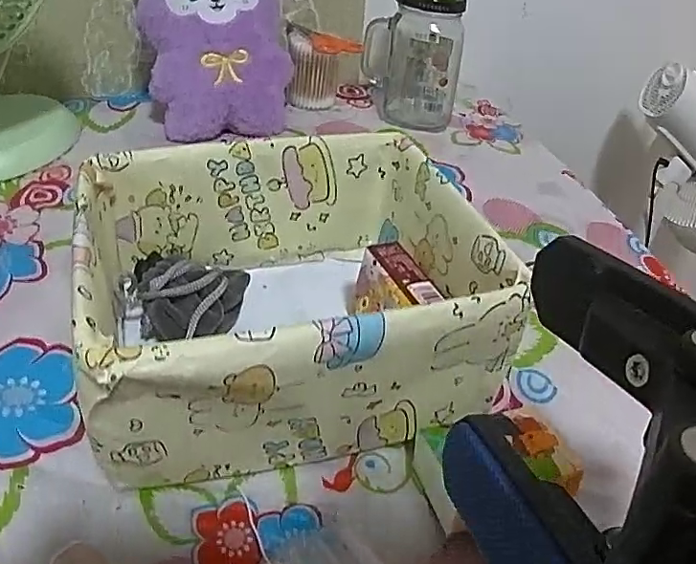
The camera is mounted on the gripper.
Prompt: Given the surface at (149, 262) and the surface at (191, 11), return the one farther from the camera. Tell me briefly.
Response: That's the surface at (191, 11).

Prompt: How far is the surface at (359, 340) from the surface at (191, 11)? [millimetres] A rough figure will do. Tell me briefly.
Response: About 406 millimetres apart.

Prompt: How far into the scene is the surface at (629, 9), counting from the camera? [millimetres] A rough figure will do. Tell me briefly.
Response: I'd say 749 millimetres.

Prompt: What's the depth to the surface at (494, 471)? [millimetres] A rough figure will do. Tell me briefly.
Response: Close to 98 millimetres.

